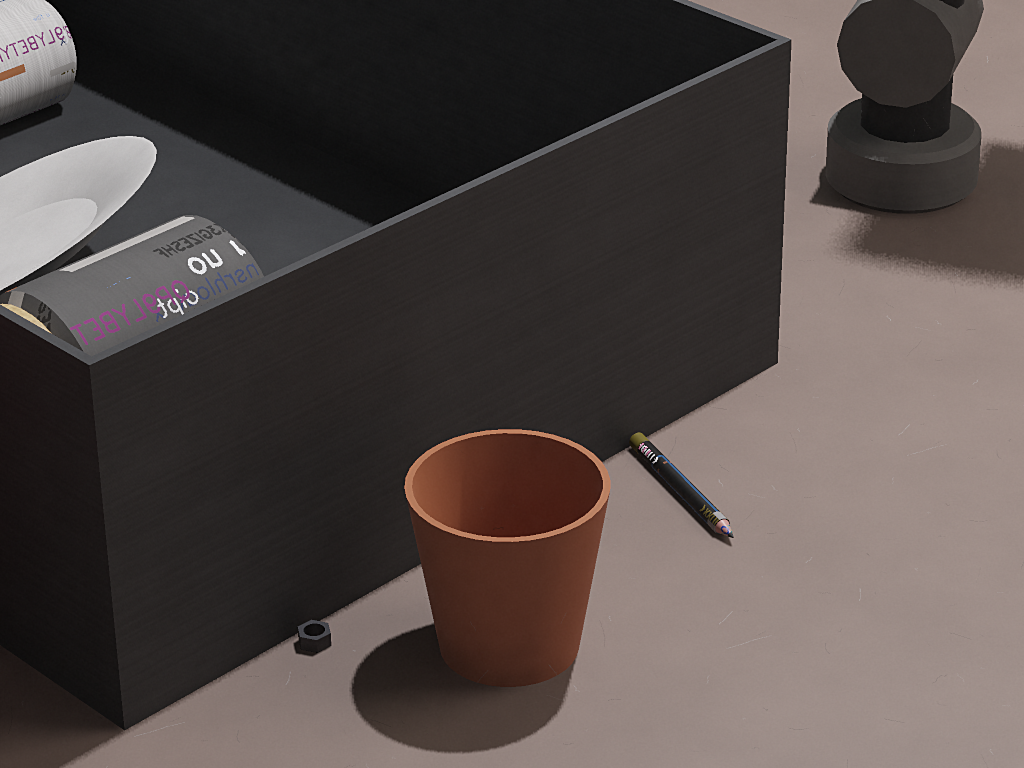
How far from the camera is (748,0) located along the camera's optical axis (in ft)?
5.888

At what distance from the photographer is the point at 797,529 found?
130.5 centimetres

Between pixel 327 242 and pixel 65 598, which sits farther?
pixel 327 242

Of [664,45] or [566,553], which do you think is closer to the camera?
[566,553]

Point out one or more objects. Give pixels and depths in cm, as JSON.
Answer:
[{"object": "nut", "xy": [314, 636], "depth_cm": 122.8}, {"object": "pen", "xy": [681, 485], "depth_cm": 132.3}]

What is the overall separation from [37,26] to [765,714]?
65.4 centimetres

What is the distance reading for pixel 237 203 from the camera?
5.144 ft

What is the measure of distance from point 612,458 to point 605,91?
0.633 ft

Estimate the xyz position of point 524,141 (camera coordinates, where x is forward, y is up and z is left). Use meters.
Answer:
(1.494, 0.122, -0.006)

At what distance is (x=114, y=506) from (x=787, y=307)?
453 millimetres

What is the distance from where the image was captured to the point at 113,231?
1542 millimetres

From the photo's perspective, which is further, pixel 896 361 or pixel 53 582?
pixel 896 361

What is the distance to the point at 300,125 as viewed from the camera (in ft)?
5.331

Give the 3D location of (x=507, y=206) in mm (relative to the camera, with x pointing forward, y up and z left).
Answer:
(1239, 74, 2)

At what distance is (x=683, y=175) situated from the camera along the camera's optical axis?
1.319 m

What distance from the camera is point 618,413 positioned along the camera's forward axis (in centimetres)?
134.9

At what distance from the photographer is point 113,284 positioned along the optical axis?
4.330ft

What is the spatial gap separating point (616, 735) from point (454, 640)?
7.8 cm
